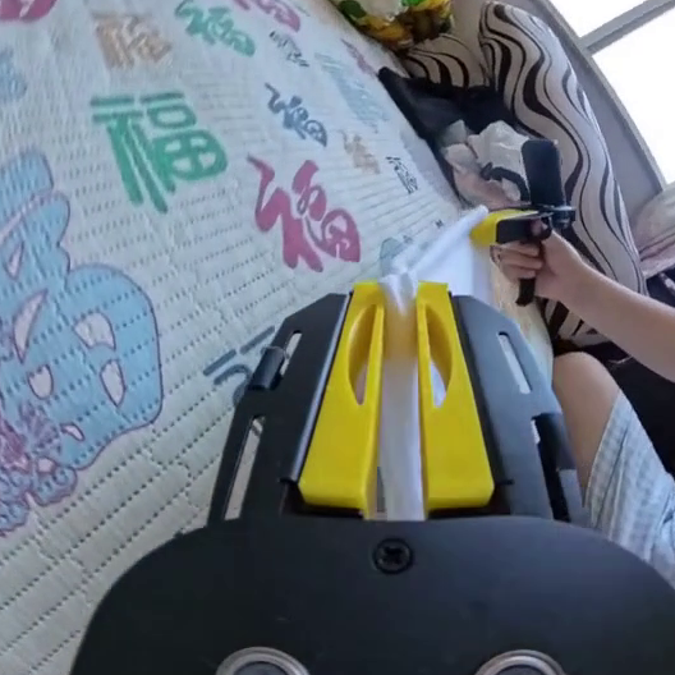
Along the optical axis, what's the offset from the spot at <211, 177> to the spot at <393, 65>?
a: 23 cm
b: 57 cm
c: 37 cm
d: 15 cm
b
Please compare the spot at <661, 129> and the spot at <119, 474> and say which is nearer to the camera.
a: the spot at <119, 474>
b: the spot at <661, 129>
a
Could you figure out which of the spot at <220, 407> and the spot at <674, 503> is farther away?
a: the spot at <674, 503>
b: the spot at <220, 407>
a
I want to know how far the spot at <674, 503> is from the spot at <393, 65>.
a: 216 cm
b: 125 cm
b
